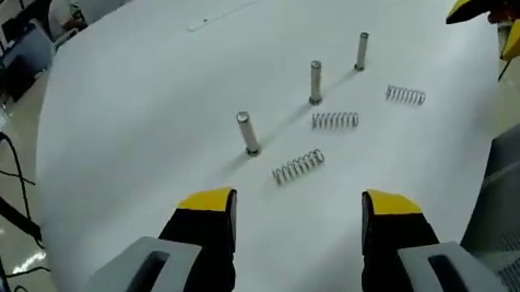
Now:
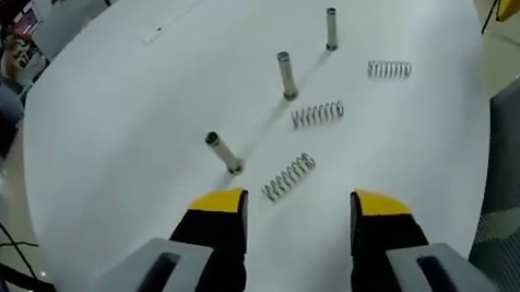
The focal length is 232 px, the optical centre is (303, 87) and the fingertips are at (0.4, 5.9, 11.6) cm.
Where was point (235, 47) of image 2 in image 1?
[273, 51]
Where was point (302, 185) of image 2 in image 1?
[309, 176]
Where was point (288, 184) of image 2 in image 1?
[297, 172]
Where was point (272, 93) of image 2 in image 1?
[298, 96]
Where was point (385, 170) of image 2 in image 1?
[387, 181]
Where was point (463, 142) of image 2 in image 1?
[459, 175]
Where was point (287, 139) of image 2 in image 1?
[305, 135]
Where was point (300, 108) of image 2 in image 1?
[321, 112]
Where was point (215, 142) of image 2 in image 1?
[245, 120]
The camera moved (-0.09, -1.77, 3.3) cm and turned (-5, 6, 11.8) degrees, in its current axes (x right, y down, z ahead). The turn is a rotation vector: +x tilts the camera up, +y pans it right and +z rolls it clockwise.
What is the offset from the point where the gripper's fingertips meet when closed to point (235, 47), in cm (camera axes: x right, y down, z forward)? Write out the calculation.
Match in image 1: (273, 51)
Lens distortion: small
Corrected for the turn = (273, 51) rotated by (5, -6, -11.8) degrees = (238, 39)
Parallax in y = 39 - 47 = -8 px, too small to triangulate
Estimated depth ≈ 33.2 cm
Right of the camera ≈ -10.2 cm
Down from the camera ≈ -5.9 cm
From the fingertips = (right, down, depth) - fingertips = (-10.2, -5.9, 33.2) - (0.4, 5.9, 11.6) = (-10.6, -11.8, 21.6) cm
Would the fingertips close on that exact spot? no
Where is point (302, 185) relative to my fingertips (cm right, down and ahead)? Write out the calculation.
Match in image 1: (309, 176)
Lens distortion: small
Corrected for the turn = (309, 176) rotated by (5, -6, -11.8) degrees = (301, 153)
Parallax in y = 153 - 185 = -32 px
Pixels from centre = 153 - 87 = 66 px
Depth = (focal length * move down - pixels from centre * move ahead) / parallax = (232 * (-1.77) - 66 * 3.3) / (-32) = (-410.64 - 217.8) / (-32) = -628.44 / (-32) = 19.6 cm
Right of the camera ≈ -0.1 cm
Down from the camera ≈ 8.9 cm
From the fingertips = (right, down, depth) - fingertips = (-0.1, 8.9, 19.6) - (0.4, 5.9, 11.6) = (-0.5, 3.0, 8.0) cm
Would the fingertips close on that exact spot? no
